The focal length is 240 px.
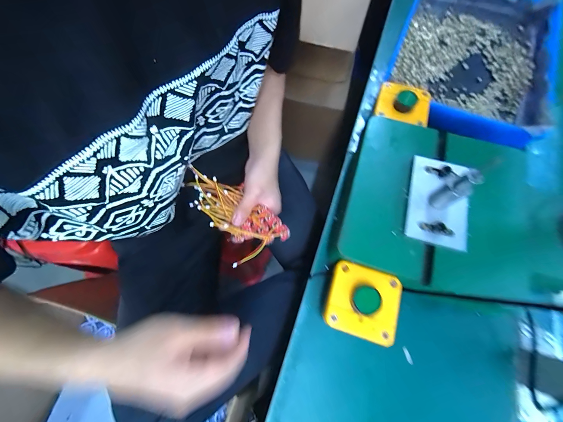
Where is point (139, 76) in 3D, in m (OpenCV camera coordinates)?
(-0.116, -0.110, 0.200)

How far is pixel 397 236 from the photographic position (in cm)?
26.7

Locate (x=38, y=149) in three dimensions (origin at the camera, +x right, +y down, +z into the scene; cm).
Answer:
(-18.9, -4.8, 19.0)

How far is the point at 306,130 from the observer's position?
109.0 centimetres

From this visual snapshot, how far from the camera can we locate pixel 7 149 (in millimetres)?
177

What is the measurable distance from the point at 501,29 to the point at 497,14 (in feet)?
0.14

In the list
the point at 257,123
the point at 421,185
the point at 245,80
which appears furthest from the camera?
the point at 257,123

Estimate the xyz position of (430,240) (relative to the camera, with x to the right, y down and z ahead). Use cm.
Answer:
(15.6, 3.1, 25.7)

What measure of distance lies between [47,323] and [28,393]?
1.00 m

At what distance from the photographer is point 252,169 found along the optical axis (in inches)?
14.99

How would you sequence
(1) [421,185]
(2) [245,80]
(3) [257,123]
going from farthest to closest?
(3) [257,123]
(2) [245,80]
(1) [421,185]

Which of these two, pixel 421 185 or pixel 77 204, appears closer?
pixel 77 204

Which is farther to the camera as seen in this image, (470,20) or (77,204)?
(470,20)

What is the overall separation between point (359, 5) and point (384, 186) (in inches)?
21.57

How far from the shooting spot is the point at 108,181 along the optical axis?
0.24 m

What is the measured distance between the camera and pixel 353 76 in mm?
871

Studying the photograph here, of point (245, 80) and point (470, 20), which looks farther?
point (470, 20)

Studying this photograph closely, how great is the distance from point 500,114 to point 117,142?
52.0 centimetres

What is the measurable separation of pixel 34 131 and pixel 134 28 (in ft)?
0.35

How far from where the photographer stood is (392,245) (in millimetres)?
265

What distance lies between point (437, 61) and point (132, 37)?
459 mm

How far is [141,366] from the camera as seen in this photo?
8.77 inches

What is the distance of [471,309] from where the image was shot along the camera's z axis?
0.29 m
